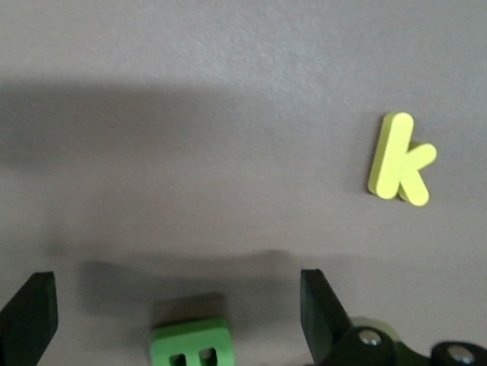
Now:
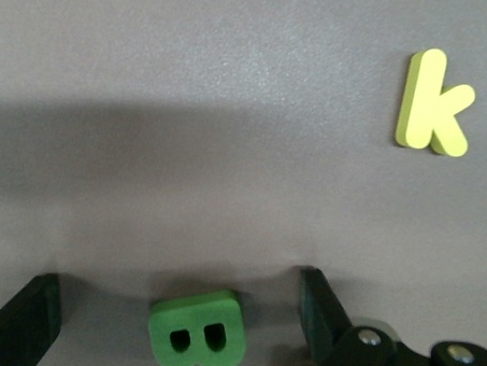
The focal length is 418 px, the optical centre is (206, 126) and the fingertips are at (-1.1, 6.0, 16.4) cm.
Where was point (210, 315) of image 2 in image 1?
[204, 341]
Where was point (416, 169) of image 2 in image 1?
[385, 213]
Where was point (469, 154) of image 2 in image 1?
[429, 203]
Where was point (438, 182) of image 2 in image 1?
[403, 225]
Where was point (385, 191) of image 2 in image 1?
[359, 230]
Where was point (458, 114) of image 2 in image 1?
[421, 169]
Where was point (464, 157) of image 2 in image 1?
[426, 206]
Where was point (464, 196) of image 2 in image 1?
[425, 237]
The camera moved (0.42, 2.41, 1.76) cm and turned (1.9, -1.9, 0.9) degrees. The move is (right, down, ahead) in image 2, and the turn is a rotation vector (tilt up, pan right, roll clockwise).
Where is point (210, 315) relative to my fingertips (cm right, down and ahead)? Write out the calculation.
Match in image 1: (204, 341)
Lens distortion: small
Corrected for the turn = (204, 341) rotated by (-1.9, 1.9, -0.9) degrees = (222, 359)
Disparity in y = 359 - 315 = 44 px
Pixels from centre = 359 - 126 = 233 px
Depth = (focal length * move down - pixels from centre * move ahead) / disparity = (418 * 2.41 - 233 * 1.76) / 44 = (1007.38 - 410.08) / 44 = 597.3 / 44 = 13.6 cm
Right of the camera = (x - centre x) * depth / focal length = (210 - 206) * 13.6 / 418 = 0.1 cm
Down from the camera = (y - centre y) * depth / focal length = (315 - 126) * 13.6 / 418 = 6.1 cm
Offset = (right, down, depth) - fingertips = (0.1, 6.1, 13.6) - (-1.1, 6.0, 16.4) = (1.2, 0.1, -2.8) cm
Is that point where the fingertips would close? maybe
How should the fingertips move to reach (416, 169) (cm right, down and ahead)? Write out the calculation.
Match in image 1: (385, 213)
Lens distortion: small
Corrected for the turn = (385, 213) rotated by (-1.9, 1.9, -0.9) degrees = (405, 226)
Disparity in y = 226 - 169 = 57 px
Pixels from centre = 226 - 126 = 100 px
Depth = (focal length * move down - pixels from centre * move ahead) / disparity = (418 * 2.41 - 100 * 1.76) / 57 = (1007.38 - 176) / 57 = 831.38 / 57 = 14.6 cm
Right of the camera = (x - centre x) * depth / focal length = (416 - 206) * 14.6 / 418 = 7.3 cm
Down from the camera = (y - centre y) * depth / focal length = (169 - 126) * 14.6 / 418 = 1.5 cm
Offset = (right, down, depth) - fingertips = (7.3, 1.5, 14.6) - (-1.1, 6.0, 16.4) = (8.4, -4.5, -1.8) cm
Is that point where the fingertips would close? no
